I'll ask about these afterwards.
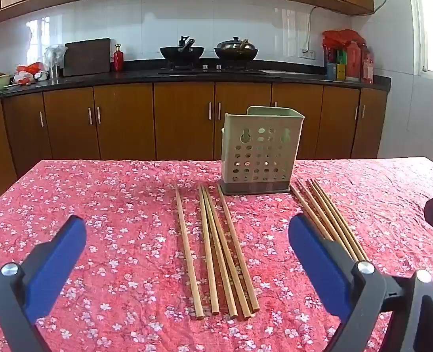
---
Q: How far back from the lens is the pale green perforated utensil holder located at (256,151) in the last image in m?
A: 0.39
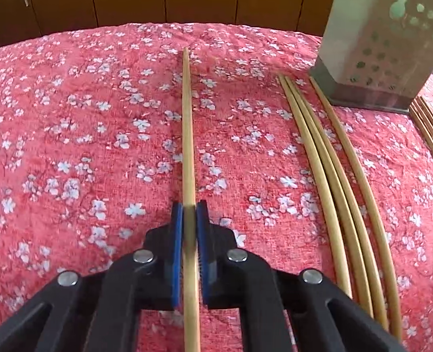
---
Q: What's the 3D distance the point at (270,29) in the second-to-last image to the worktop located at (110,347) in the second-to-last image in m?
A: 2.21
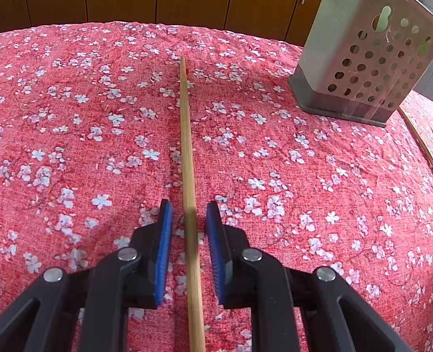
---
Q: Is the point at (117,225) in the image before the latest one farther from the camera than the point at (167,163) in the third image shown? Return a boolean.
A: false
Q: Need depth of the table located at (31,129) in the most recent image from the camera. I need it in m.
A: 0.14
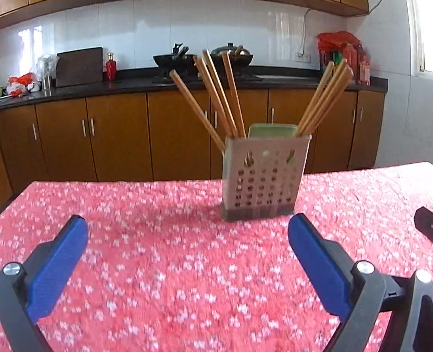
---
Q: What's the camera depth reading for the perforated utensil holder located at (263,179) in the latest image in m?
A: 0.37
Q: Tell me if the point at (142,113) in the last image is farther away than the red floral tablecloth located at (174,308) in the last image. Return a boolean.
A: true
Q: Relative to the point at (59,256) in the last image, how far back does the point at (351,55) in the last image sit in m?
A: 1.54
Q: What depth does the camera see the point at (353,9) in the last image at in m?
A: 1.52
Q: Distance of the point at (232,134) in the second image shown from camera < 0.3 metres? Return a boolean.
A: true
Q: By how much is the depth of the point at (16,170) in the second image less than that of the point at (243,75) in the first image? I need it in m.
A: 1.28
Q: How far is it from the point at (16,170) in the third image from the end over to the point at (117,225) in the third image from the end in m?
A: 0.09
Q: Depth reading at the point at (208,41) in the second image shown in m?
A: 0.23
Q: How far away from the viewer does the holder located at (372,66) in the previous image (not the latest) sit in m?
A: 0.16
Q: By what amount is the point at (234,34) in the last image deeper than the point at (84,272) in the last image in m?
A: 1.48
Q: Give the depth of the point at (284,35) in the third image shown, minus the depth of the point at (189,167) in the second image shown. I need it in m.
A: 1.06
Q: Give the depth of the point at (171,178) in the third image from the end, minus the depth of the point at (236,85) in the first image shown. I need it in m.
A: -1.28
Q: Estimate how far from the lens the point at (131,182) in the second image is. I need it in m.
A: 0.14
